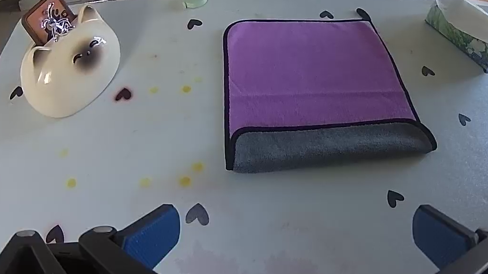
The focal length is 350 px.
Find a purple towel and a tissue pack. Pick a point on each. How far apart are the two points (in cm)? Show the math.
Purple towel: pixel (314, 93), depth ≈ 53.8 cm
Tissue pack: pixel (453, 16), depth ≈ 63.3 cm
Offset in the image plane ≈ 33.3 cm
Depth offset = 63.3 − 53.8 = 9.5 cm
Distance = √(offset in the image plane² + depth offset²) = √(33.3² + 9.5²) = 34.6 cm
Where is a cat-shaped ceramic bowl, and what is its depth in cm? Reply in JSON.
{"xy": [66, 74], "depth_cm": 41.3}
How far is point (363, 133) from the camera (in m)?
0.493
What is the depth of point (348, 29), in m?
0.644
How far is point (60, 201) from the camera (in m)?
0.378
